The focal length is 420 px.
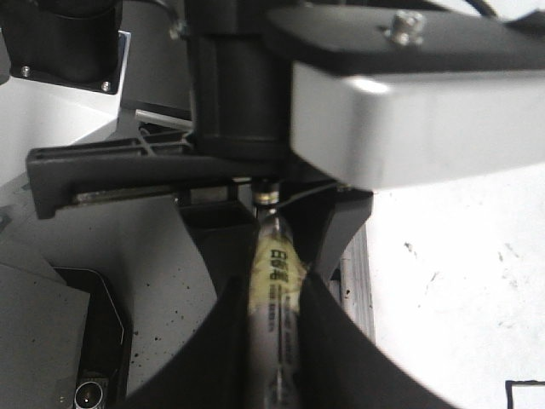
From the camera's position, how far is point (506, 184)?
11.38 inches

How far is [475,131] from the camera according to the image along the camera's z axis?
0.278ft

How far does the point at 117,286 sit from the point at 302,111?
3.736 feet

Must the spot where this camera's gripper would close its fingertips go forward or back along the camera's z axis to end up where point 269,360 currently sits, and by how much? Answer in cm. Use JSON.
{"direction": "back", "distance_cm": 2.9}

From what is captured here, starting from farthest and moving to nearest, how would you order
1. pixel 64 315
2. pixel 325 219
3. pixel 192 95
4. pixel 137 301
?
1. pixel 137 301
2. pixel 64 315
3. pixel 325 219
4. pixel 192 95

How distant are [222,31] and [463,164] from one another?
0.245ft

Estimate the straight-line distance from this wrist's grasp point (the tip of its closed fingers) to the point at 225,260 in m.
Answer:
0.05

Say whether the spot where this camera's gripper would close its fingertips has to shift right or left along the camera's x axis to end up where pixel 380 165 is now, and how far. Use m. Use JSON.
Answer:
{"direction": "right", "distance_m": 0.020}

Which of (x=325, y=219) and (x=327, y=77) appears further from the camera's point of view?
(x=325, y=219)

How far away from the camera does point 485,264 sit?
0.27m

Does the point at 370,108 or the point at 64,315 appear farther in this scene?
the point at 64,315

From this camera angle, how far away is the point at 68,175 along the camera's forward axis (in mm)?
121

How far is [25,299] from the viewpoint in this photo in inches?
23.72

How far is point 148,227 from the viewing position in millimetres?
1219

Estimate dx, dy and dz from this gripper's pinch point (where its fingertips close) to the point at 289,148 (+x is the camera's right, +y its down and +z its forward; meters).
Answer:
(0.004, -0.047, 0.019)

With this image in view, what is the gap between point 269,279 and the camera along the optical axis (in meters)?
0.11

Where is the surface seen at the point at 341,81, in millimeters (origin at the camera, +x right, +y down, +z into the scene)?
(13, -22, 81)

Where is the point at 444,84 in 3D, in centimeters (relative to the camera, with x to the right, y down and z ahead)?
(3.1, -2.1, 7.8)

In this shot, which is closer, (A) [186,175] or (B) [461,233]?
(A) [186,175]

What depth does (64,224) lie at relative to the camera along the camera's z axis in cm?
114.7

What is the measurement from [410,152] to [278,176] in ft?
0.20

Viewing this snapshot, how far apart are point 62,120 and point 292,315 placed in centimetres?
38.2

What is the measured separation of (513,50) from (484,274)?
22.6 centimetres

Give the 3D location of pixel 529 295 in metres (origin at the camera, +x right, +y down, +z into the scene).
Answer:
(0.154, 0.060, 0.255)

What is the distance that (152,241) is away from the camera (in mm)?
1206

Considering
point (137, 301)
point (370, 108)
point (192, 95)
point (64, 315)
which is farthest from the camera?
point (137, 301)
